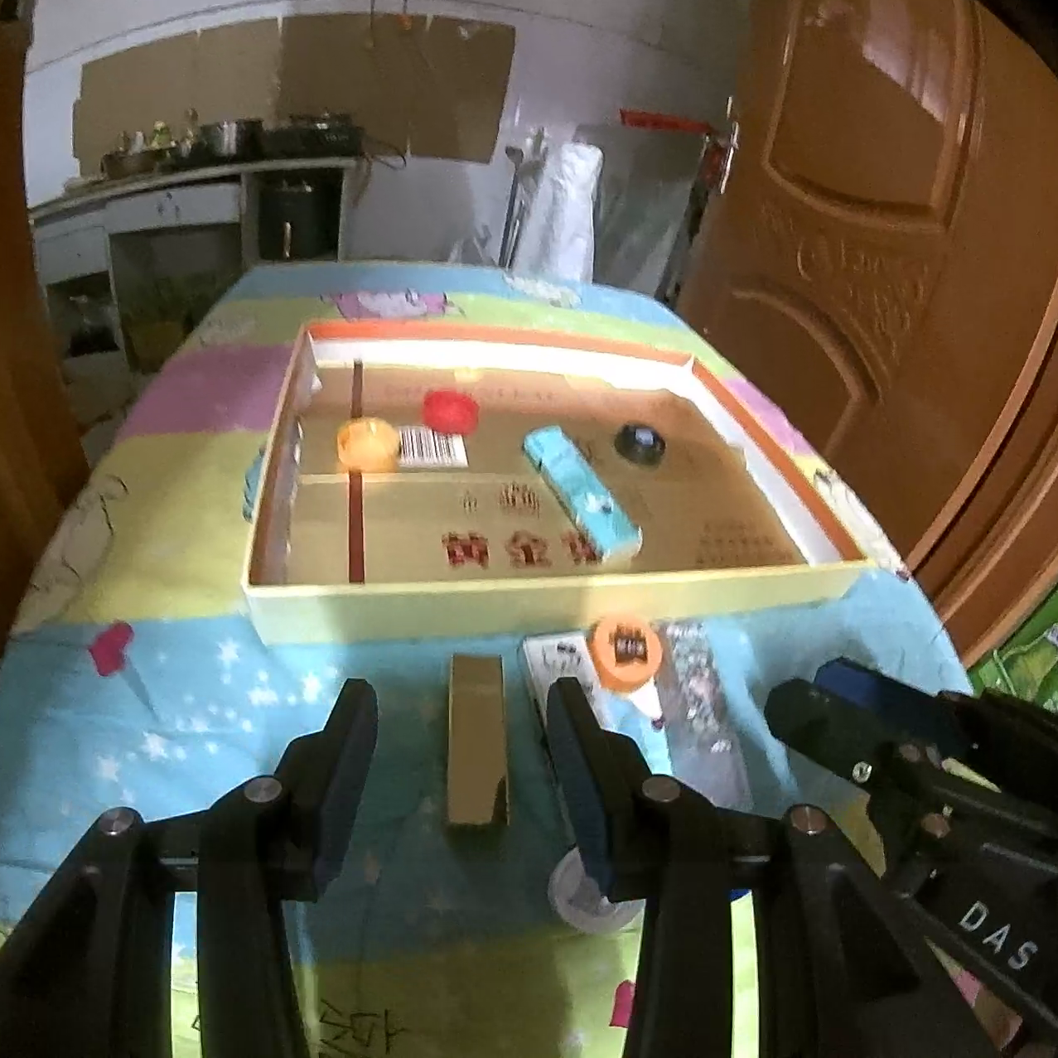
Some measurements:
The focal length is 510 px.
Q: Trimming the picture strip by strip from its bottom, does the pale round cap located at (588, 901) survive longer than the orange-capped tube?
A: no
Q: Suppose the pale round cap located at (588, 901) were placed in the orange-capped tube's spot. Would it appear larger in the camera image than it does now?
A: no
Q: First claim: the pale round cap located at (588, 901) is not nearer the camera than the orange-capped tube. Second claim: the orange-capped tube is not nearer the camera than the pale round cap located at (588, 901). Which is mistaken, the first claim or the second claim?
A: the first claim
